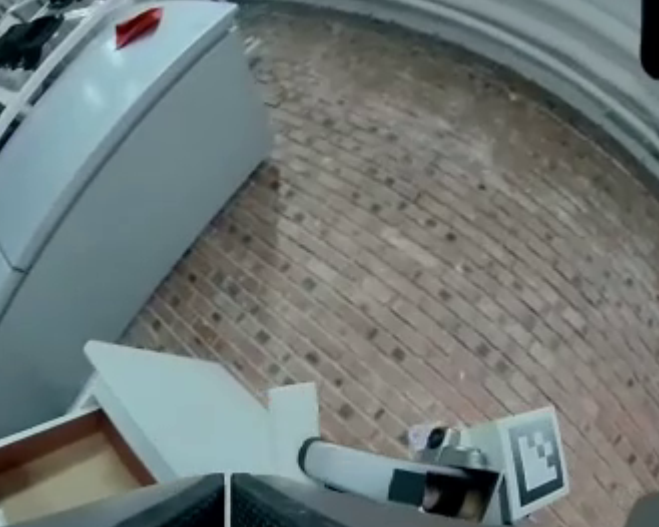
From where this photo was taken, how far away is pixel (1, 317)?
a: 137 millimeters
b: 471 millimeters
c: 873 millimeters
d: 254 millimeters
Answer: b
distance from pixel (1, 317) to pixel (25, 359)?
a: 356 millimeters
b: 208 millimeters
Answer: b
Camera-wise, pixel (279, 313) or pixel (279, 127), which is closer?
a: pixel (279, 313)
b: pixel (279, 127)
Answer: a
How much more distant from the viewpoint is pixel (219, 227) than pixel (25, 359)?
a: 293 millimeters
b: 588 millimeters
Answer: b
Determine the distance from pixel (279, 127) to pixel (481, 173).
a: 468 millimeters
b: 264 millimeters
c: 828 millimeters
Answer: c
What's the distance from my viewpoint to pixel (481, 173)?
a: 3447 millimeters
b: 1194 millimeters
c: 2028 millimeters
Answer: b
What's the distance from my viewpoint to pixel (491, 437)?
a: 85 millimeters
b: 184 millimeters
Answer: b
